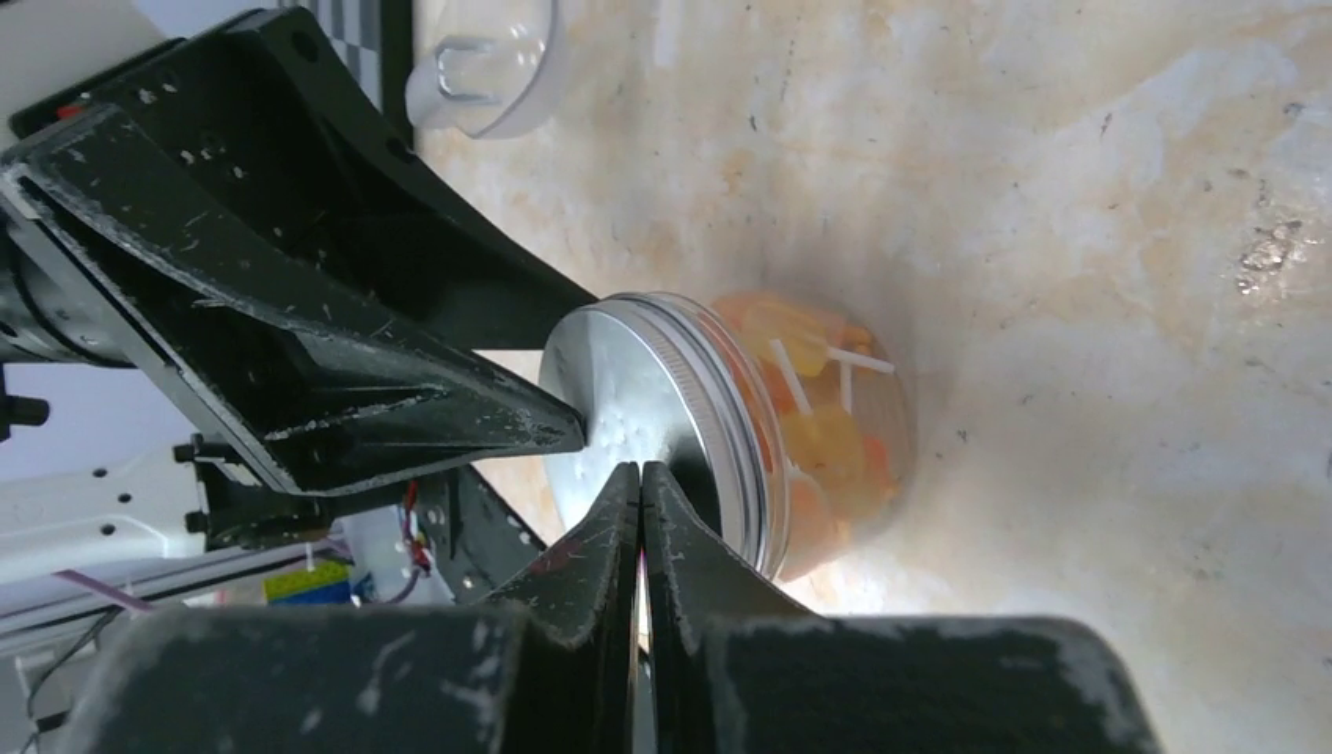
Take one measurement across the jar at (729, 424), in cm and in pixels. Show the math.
Actual size: about 10.1 cm
Edge pixels: (540, 377), (908, 469)
Size in the image = sqrt((908 - 540)^2 + (469 - 377)^2) = 379 px
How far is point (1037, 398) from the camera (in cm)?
14.9
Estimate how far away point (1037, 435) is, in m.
0.150
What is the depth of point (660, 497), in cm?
11.9
